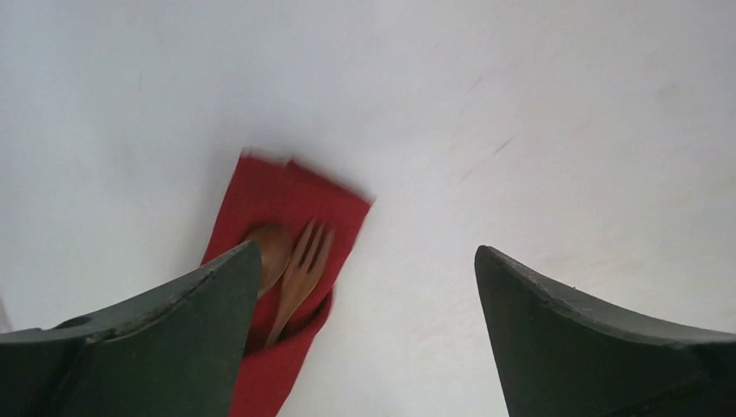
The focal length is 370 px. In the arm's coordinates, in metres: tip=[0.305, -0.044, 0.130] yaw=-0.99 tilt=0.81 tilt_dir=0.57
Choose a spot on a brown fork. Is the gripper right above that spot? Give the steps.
Brown fork: pixel (307, 262)
Spot straight below the gripper: (365, 224)
Error right in the picture ≈ -0.039 m
Error up in the picture ≈ -0.023 m
Picture right, in the arm's axes = (cos(yaw), sin(yaw)) = (cos(-0.99), sin(-0.99)) = (0.549, -0.836)
Picture up, in the arm's axes = (-sin(yaw), cos(yaw)) = (0.836, 0.549)
Move = error right × picture right + error up × picture up = -0.039 × (0.549, -0.836) + (-0.023) × (0.836, 0.549) = (-0.041, 0.020) m
New position = tip + move = (0.305, -0.044) + (-0.041, 0.020) = (0.264, -0.024) m
Distance to move = √((-0.041)² + 0.020²) = 0.046 m
Lined up (within 0.02 m)? 0.046 ≥ 0.02, so no
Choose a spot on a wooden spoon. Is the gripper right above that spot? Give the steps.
Wooden spoon: pixel (272, 238)
Spot straight below the gripper: (365, 224)
Error right in the picture ≈ -0.060 m
Error up in the picture ≈ -0.005 m
Picture right, in the arm's axes = (cos(yaw), sin(yaw)) = (cos(-0.99), sin(-0.99)) = (0.549, -0.836)
Picture up, in the arm's axes = (-sin(yaw), cos(yaw)) = (0.836, 0.549)
Move = error right × picture right + error up × picture up = -0.060 × (0.549, -0.836) + (-0.005) × (0.836, 0.549) = (-0.037, 0.047) m
New position = tip + move = (0.305, -0.044) + (-0.037, 0.047) = (0.268, 0.003) m
Distance to move = √((-0.037)² + 0.047²) = 0.060 m
Lined up (within 0.02 m)? 0.060 ≥ 0.02, so no
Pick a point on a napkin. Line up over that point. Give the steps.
Napkin: pixel (279, 195)
Spot straight below the gripper: (365, 224)
Error right in the picture ≈ -0.055 m
Error up in the picture ≈ 0.023 m
Picture right, in the arm's axes = (cos(yaw), sin(yaw)) = (cos(-0.99), sin(-0.99)) = (0.549, -0.836)
Picture up, in the arm's axes = (-sin(yaw), cos(yaw)) = (0.836, 0.549)
Move = error right × picture right + error up × picture up = -0.055 × (0.549, -0.836) + 0.023 × (0.836, 0.549) = (-0.011, 0.059) m
New position = tip + move = (0.305, -0.044) + (-0.011, 0.059) = (0.294, 0.015) m
Distance to move = √((-0.011)² + 0.059²) = 0.060 m
Already lined up (within 0.02 m)? 0.060 ≥ 0.02, so no
